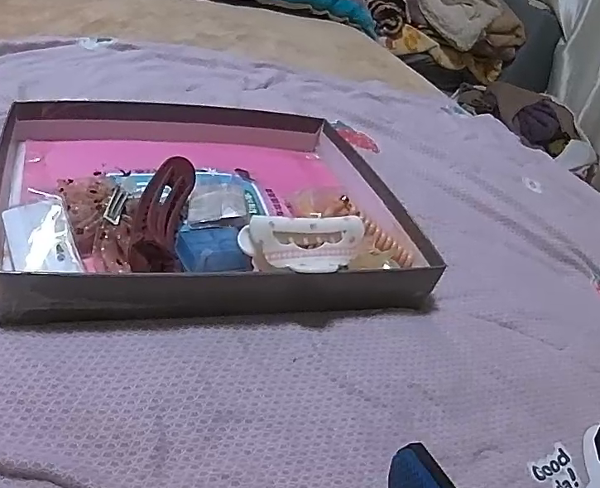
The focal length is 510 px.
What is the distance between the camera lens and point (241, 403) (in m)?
0.250

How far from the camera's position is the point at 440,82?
1.846 metres

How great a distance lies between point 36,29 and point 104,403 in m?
0.730

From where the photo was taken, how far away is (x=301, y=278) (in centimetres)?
30.5

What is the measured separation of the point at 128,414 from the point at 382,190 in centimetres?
29.4

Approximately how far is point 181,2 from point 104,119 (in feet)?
2.527

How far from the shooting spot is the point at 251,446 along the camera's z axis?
0.762 feet

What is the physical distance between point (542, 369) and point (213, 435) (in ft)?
0.868

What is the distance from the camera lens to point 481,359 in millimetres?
343

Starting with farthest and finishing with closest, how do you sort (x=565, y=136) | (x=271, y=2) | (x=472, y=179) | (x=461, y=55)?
(x=461, y=55) → (x=565, y=136) → (x=271, y=2) → (x=472, y=179)

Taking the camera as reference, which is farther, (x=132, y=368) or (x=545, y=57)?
(x=545, y=57)

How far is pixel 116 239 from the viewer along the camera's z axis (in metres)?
0.301

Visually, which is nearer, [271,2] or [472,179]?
[472,179]

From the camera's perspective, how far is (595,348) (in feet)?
1.341

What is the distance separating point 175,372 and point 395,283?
0.165 m

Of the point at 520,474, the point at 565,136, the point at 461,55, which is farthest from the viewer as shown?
the point at 461,55

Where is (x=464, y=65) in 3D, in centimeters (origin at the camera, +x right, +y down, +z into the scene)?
(66.8, -69.6, 184.9)

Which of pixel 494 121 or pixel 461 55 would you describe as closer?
pixel 494 121

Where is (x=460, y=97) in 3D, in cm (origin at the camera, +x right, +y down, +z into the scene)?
(61.0, -54.3, 177.8)

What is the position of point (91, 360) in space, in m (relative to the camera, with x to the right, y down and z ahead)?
(-0.106, 0.059, 0.241)

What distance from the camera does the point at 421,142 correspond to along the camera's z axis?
63.0cm

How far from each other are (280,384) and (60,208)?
174mm

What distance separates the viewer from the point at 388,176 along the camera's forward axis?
20.77 inches
